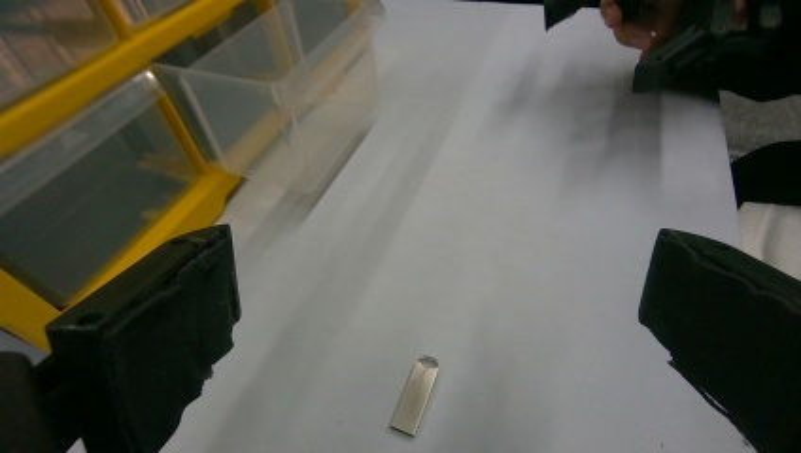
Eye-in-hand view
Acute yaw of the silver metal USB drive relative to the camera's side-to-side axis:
69°
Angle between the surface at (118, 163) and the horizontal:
88°
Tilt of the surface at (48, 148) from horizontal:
57°
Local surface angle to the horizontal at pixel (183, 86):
89°
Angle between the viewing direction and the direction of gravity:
41°
